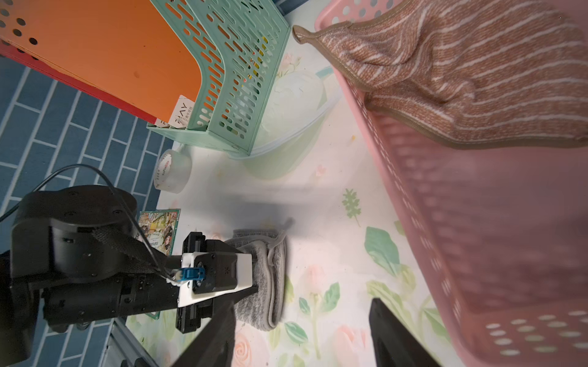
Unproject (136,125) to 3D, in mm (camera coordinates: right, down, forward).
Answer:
(-479, -178, 615)

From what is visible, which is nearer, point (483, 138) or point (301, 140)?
point (483, 138)

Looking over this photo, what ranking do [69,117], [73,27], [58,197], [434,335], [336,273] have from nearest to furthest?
[58,197] → [434,335] → [336,273] → [73,27] → [69,117]

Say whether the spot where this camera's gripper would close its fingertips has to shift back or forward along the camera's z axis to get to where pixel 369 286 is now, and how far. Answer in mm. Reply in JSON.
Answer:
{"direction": "forward", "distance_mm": 129}

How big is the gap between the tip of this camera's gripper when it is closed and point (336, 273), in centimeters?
16.6

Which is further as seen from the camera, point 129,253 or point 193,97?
point 193,97

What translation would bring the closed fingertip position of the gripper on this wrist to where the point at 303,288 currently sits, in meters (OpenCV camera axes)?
(0.009, 0.070, 0.173)

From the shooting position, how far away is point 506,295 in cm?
16.1

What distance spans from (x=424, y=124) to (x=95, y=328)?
849mm

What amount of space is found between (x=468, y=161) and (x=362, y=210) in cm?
11.0

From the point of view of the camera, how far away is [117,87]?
350mm

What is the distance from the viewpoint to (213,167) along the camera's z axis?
464 millimetres

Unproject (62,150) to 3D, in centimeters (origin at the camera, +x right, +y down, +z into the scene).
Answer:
(-56.1, -8.8, 49.3)

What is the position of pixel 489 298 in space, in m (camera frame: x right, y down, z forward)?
(0.156, 0.082, 0.166)

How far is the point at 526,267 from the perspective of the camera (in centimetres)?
15.9

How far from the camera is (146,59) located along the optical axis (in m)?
0.358

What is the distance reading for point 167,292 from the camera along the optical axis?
21.7 cm

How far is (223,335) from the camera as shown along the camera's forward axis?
7.9cm

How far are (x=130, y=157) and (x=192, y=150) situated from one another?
21.8 cm

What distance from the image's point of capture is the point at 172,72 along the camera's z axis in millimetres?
383

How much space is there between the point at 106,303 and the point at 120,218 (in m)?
0.082

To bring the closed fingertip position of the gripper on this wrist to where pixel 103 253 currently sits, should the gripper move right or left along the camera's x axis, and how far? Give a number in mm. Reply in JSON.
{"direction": "left", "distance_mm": 167}

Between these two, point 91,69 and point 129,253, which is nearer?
point 129,253

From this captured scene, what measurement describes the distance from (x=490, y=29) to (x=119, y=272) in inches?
15.54

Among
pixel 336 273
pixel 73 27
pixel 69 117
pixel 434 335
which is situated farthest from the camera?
pixel 69 117

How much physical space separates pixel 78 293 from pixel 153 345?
359mm

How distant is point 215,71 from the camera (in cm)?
38.9
